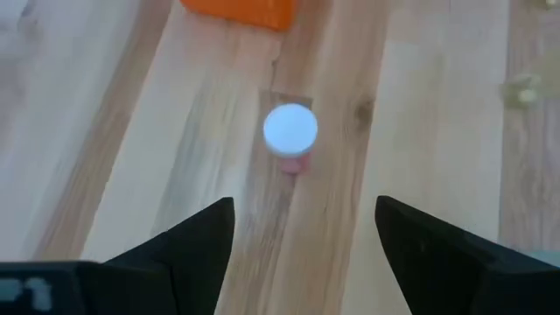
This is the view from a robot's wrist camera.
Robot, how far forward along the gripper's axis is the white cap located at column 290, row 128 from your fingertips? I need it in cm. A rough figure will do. 4
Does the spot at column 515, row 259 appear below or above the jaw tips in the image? below
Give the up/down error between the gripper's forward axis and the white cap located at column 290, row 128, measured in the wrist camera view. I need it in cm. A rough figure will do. 2 up
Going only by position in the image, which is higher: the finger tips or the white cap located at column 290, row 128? the white cap located at column 290, row 128
